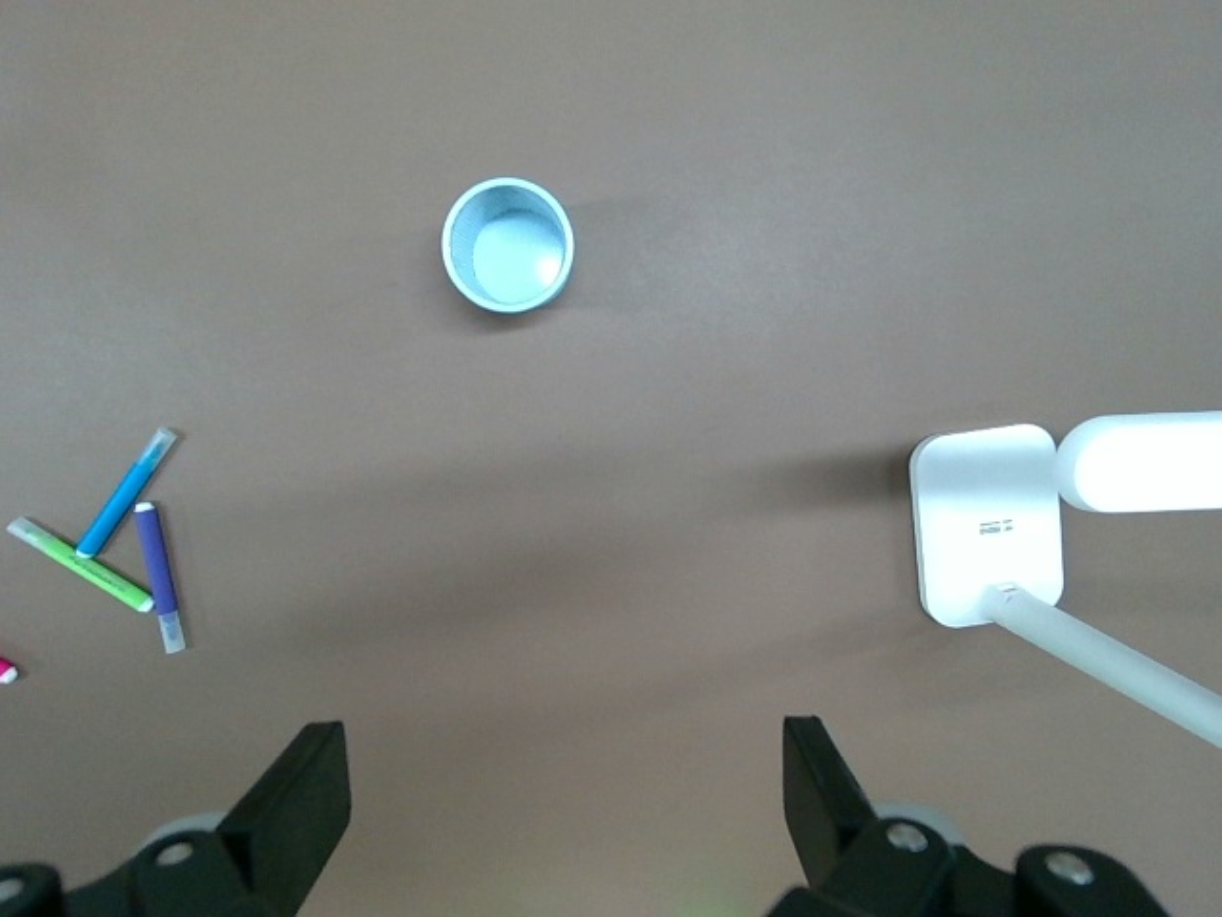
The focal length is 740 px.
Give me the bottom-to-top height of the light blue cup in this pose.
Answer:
8.0 cm
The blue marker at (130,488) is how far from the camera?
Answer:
61.3 cm
